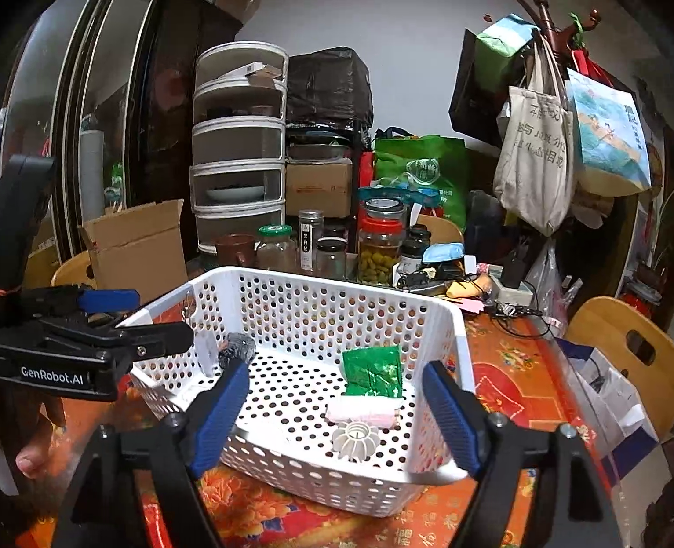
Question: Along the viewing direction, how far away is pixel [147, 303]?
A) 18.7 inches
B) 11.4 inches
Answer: A

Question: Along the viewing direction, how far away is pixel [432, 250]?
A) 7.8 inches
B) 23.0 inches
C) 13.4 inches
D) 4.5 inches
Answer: B

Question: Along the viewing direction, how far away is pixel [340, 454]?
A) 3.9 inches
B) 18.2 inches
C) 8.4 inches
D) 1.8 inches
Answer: C

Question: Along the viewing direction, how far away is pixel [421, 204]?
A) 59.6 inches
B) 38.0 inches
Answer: B

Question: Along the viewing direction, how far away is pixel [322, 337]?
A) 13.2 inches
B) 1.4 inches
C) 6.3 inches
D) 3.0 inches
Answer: A

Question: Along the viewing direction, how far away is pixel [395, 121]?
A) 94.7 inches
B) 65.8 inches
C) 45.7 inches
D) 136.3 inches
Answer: C

